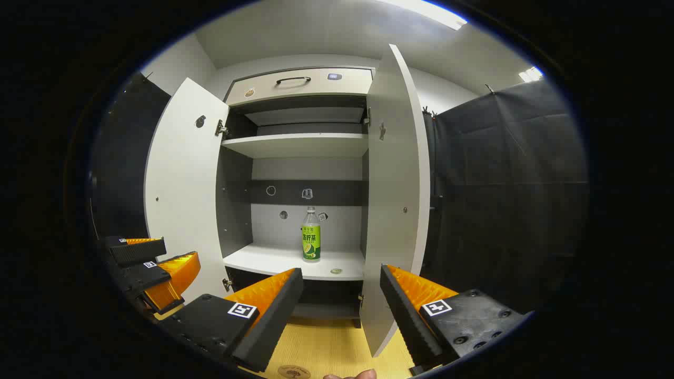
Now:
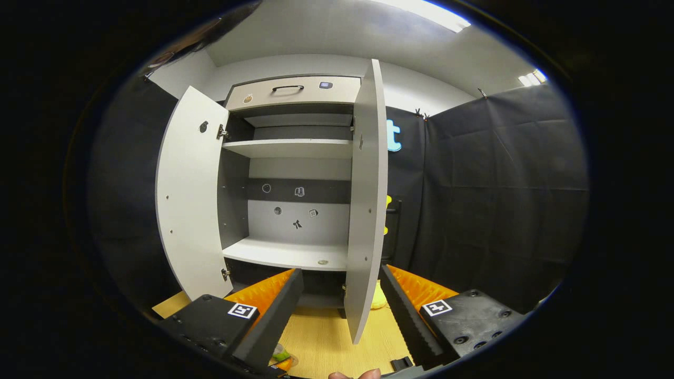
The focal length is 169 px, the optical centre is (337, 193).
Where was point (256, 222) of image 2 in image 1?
[260, 228]
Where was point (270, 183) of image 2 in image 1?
[275, 185]
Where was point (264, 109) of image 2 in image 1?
[267, 103]
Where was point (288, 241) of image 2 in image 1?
[296, 248]
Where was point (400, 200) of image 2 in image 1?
hidden
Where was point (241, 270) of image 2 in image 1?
[244, 280]
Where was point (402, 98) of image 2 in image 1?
hidden
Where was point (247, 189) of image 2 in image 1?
[250, 192]
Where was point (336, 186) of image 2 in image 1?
[347, 187]
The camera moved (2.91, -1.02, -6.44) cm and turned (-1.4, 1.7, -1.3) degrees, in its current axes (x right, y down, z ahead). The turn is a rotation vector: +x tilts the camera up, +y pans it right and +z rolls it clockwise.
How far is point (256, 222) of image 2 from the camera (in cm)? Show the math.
In image 1: (260, 228)
Lens distortion: too large to triangulate
Depth ~ 77.4 cm
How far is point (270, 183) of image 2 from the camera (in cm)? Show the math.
In image 1: (275, 185)
Lens distortion: small
With the camera's turn undone = (275, 185) rotated by (1.4, -1.7, 1.3) degrees = (269, 179)
Shift in y = 179 - 183 = -4 px, too small to triangulate
Depth ~ 78.5 cm
